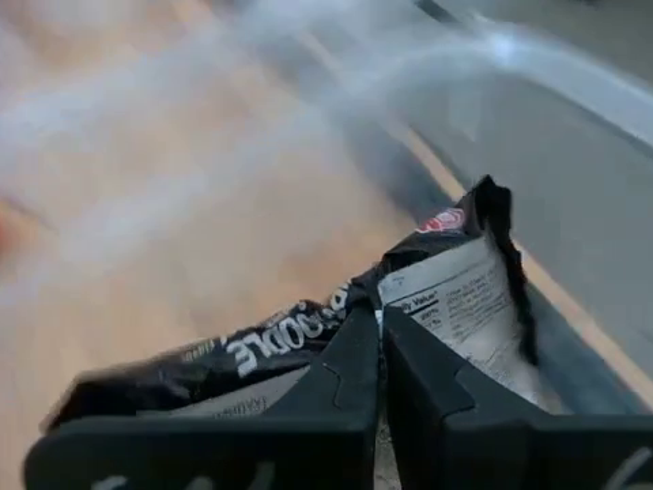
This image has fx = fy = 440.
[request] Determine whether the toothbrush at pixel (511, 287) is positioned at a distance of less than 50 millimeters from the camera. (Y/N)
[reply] not in the image
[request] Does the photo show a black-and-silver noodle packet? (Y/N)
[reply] Y
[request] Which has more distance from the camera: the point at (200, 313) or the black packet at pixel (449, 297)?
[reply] the point at (200, 313)
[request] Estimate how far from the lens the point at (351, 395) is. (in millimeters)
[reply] 63 millimeters
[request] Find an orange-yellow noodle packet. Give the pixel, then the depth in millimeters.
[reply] not in view
